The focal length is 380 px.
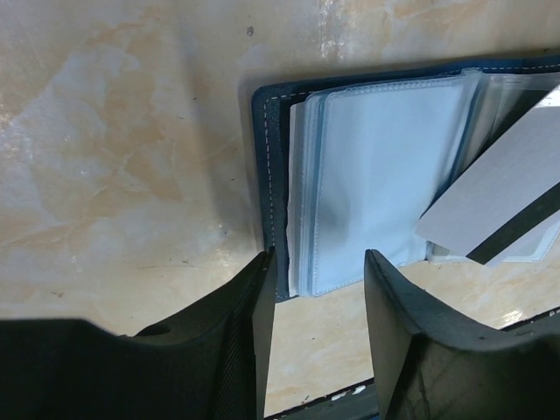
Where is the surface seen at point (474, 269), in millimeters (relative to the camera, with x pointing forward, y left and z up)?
(222, -121, -37)

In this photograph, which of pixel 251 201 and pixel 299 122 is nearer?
pixel 299 122

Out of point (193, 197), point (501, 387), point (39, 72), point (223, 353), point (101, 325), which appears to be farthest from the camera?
point (101, 325)

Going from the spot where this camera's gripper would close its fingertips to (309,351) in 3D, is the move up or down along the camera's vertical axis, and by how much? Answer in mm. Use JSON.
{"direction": "down", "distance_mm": 64}

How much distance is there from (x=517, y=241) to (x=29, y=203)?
7.78 inches

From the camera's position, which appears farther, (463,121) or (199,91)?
(463,121)

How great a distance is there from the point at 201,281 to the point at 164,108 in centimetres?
7.6

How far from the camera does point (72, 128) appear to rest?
0.112 meters

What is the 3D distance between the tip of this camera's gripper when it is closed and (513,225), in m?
0.094

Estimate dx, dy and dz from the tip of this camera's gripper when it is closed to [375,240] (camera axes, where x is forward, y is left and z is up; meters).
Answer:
(0.016, -0.027, 0.006)

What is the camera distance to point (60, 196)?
124 mm

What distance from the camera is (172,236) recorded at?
0.145 m

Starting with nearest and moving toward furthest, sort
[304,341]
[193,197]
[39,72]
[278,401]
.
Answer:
[39,72], [193,197], [304,341], [278,401]

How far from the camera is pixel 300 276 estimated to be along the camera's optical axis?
0.536 feet

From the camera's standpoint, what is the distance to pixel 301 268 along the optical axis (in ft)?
0.524

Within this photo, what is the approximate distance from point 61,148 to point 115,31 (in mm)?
37

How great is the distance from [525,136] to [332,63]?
0.261ft

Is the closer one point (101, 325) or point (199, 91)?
point (199, 91)

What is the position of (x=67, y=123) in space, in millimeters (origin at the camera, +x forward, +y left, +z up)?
(111, 59, 24)

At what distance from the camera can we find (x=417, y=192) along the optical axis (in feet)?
0.500

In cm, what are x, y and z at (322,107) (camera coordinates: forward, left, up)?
(11.5, -1.3, 3.1)

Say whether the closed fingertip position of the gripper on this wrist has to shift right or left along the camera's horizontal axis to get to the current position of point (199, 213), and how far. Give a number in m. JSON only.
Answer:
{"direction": "left", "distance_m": 0.044}

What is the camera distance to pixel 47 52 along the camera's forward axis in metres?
0.099

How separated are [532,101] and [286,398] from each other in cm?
22.4

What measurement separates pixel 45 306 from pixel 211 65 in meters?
0.109

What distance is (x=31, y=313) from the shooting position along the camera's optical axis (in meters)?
0.149

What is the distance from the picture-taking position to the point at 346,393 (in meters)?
0.274
